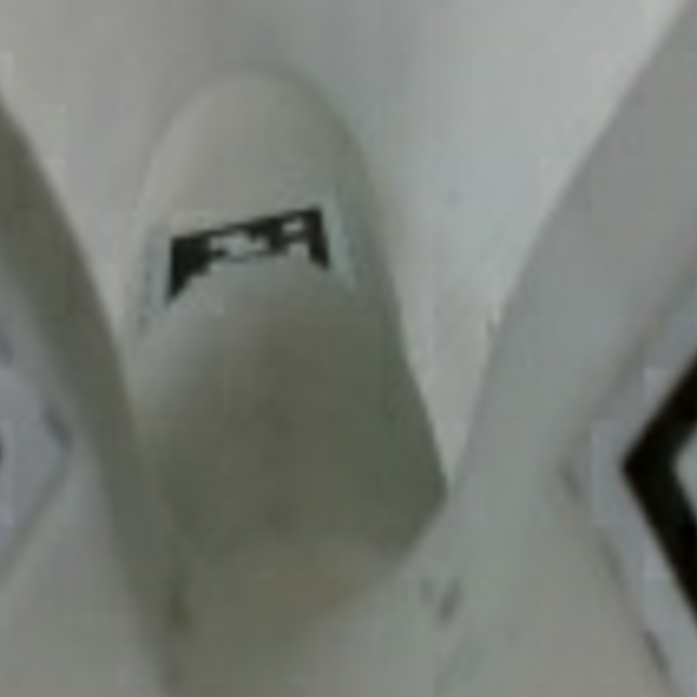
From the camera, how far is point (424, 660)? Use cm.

6.6 cm

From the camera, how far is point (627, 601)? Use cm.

6.3 cm

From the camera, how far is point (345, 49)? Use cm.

16.2 cm

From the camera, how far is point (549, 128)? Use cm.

15.7 cm

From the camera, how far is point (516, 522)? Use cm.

6.2 cm

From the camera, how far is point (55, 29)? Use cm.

14.7 cm

